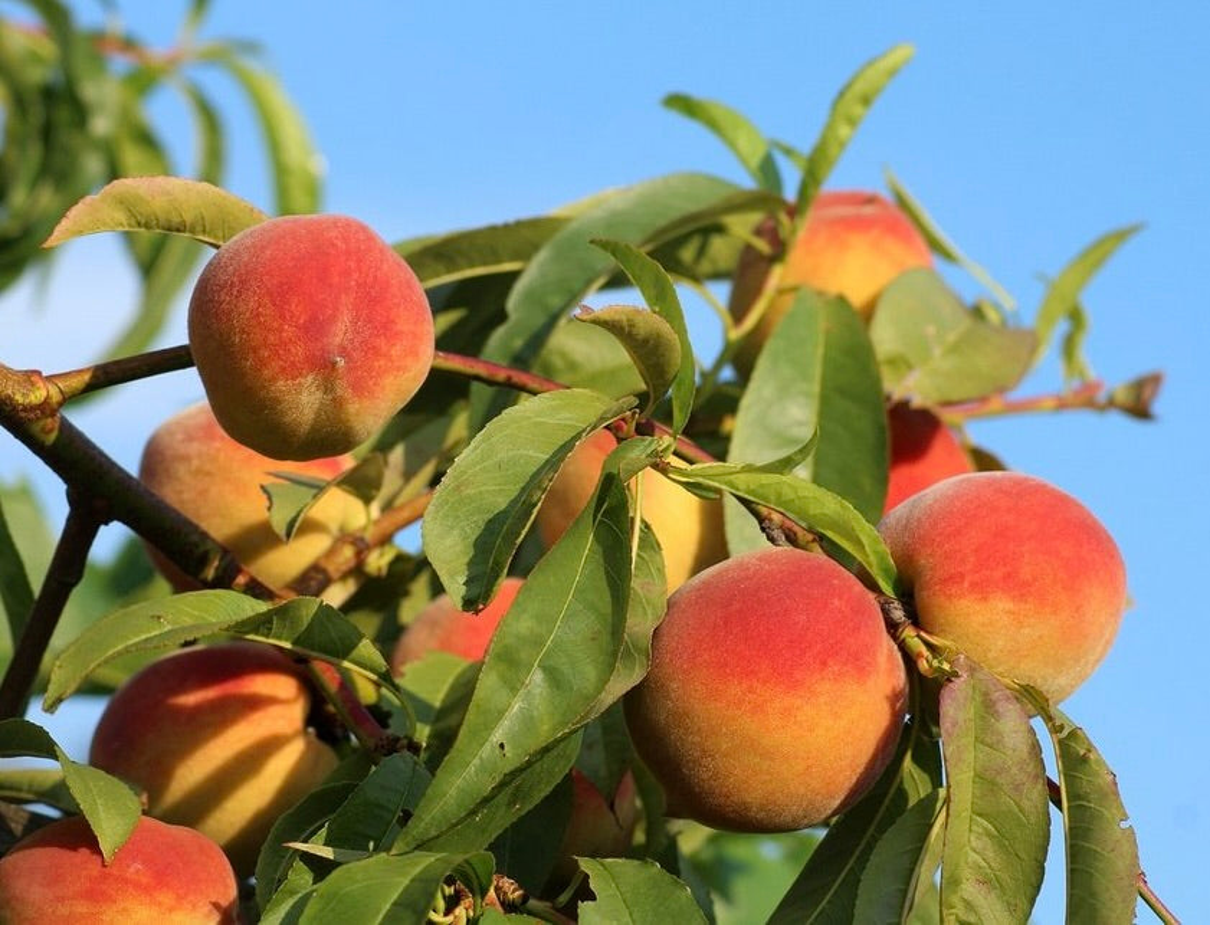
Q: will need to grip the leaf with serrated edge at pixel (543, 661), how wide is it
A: That'd be about 3.0 cm.
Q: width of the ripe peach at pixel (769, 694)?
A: Probably around 6.6 cm.
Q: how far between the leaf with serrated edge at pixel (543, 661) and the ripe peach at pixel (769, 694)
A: Close to 7.5 cm.
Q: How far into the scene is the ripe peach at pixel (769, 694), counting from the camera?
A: Estimated at 62.5 cm.
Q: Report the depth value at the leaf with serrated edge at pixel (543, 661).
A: Roughly 57.5 cm.
